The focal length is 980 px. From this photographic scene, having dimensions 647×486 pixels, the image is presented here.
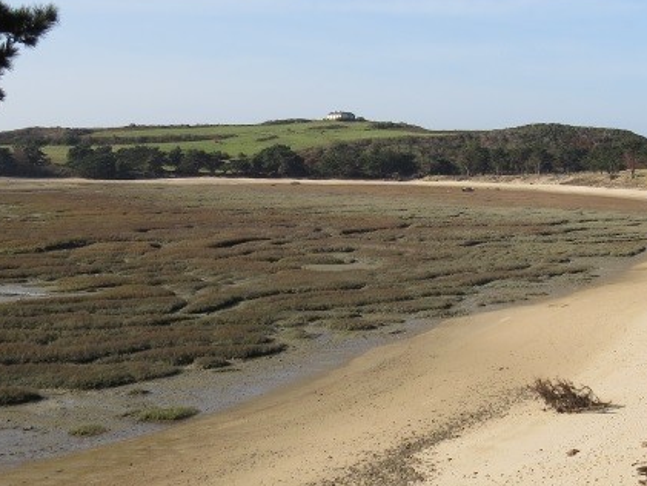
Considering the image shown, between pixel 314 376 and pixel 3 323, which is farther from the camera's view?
pixel 3 323

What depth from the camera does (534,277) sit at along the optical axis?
125 ft

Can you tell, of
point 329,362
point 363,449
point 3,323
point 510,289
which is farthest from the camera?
point 510,289

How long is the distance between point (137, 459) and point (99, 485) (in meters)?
1.33

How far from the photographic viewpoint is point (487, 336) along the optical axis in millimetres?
25671

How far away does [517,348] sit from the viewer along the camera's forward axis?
2380cm

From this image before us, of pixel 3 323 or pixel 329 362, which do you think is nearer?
pixel 329 362

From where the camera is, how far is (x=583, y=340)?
80.5ft

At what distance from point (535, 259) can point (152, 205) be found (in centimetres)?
4324

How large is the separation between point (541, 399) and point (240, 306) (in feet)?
47.5

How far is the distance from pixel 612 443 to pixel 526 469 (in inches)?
72.6

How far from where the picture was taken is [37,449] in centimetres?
1701

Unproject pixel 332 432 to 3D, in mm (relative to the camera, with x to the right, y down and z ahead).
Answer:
(187, 3259, 17065)

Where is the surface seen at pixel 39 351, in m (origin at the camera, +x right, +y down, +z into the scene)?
(-6.50, 2.53, 24.26)

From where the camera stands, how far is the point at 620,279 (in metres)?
37.0

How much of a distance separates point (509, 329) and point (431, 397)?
769 cm

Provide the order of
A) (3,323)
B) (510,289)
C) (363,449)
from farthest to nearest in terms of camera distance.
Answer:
1. (510,289)
2. (3,323)
3. (363,449)

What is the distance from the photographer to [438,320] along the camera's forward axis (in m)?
28.6

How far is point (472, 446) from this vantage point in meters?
15.6

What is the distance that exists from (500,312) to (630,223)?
40.5 metres

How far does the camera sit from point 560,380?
60.8 feet

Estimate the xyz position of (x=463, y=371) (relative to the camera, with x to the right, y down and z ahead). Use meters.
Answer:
(3.09, 2.84, 21.52)
